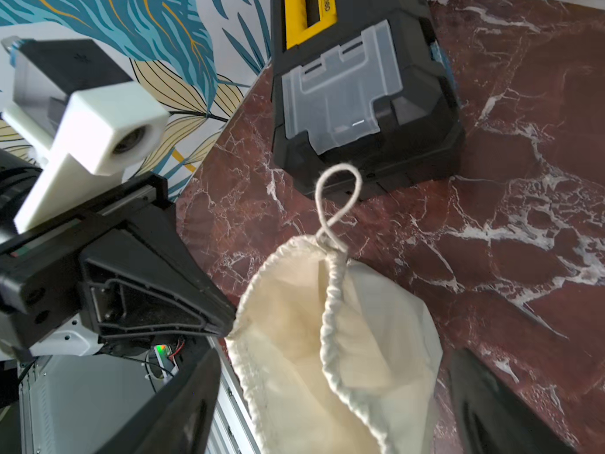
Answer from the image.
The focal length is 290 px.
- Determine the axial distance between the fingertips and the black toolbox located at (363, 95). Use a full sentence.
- Ignoring sideways offset, the black toolbox located at (363, 95) is ahead of the fingertips along the approach axis by 9.1 in.
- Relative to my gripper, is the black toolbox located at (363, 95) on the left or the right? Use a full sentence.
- To line up with the black toolbox located at (363, 95), the gripper must shift right.
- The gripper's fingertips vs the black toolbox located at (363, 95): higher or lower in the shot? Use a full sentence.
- The gripper's fingertips are lower in the shot.
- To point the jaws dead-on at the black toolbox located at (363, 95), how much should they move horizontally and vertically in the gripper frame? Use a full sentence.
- Aligning the claw with the black toolbox located at (363, 95) in the gripper frame takes 1.1 in to the right and 1.6 in up.
